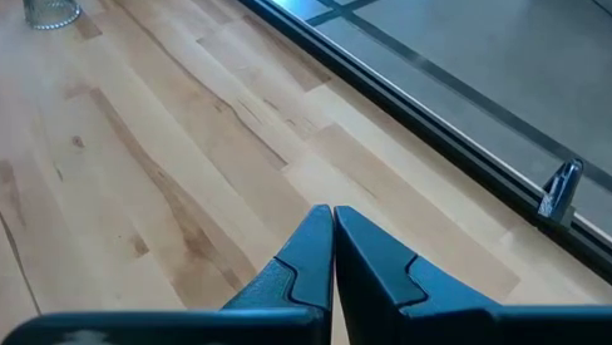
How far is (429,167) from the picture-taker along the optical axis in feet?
1.31

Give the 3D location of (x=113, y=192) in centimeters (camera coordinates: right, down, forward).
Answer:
(-17.6, 1.8, 36.8)

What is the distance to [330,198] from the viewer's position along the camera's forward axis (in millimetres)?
373

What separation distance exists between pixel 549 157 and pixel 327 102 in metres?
1.40

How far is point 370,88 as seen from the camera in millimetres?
449

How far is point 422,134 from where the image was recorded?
0.42 meters

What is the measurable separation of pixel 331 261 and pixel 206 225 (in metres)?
0.29

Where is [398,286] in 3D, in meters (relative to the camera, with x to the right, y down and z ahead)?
(0.015, 0.018, 0.065)

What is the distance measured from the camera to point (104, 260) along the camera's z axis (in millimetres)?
328

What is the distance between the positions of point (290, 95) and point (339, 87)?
58mm

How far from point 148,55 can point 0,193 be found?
8.82 inches

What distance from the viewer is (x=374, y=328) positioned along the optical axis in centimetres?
7.3

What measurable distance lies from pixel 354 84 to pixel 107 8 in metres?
0.37

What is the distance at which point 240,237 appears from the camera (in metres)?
0.35

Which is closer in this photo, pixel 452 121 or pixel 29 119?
pixel 29 119

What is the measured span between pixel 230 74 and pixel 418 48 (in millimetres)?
1672

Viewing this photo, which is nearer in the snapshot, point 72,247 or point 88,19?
point 72,247

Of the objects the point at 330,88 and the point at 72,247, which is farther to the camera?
the point at 330,88

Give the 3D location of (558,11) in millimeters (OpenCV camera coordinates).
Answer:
(1369, -870, 2159)

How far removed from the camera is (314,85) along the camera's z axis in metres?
0.47

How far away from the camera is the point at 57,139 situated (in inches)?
15.90

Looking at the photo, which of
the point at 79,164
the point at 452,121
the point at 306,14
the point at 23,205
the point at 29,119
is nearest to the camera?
the point at 23,205

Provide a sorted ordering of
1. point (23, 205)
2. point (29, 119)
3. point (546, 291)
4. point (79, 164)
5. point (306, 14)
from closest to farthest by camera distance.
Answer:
point (546, 291)
point (23, 205)
point (79, 164)
point (29, 119)
point (306, 14)
